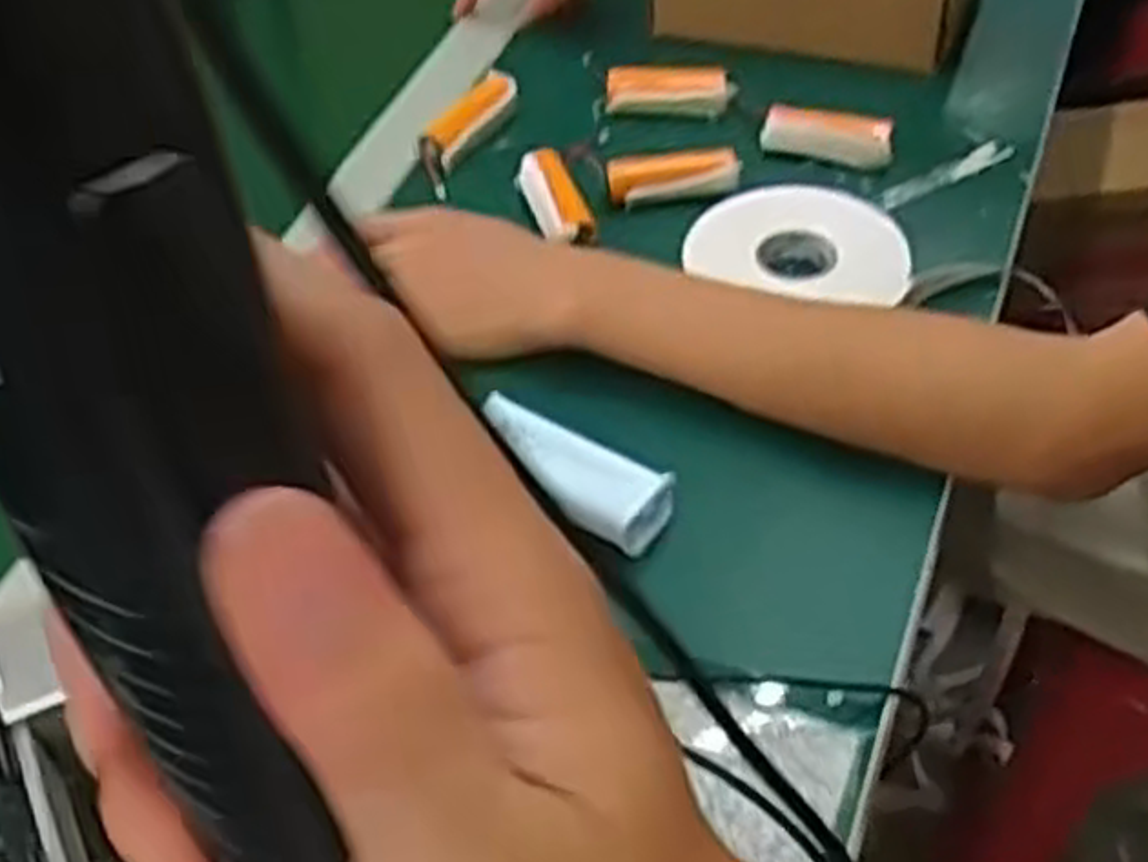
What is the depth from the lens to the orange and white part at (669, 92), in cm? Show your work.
Edges: (604, 90), (734, 93)
True size across the view ≈ 7.9 cm
Size in pixels = sqrt((734 - 604)^2 + (93 - 90)^2) = 130 px
Focal length ≈ 1300 px
Depth = focal length * true size / size in pixels = 1300 * 7.9 / 130 = 79.0 cm
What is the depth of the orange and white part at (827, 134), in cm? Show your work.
Edges: (761, 127), (893, 147)
True size across the view ≈ 7.8 cm
Size in pixels = sqrt((893 - 761)^2 + (147 - 127)^2) = 134 px
Depth = focal length * true size / size in pixels = 1300 * 7.8 / 134 = 75.7 cm
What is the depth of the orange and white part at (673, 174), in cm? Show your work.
Edges: (607, 186), (742, 168)
True size across the view ≈ 7.7 cm
Size in pixels = sqrt((742 - 607)^2 + (186 - 168)^2) = 136 px
Depth = focal length * true size / size in pixels = 1300 * 7.7 / 136 = 73.6 cm
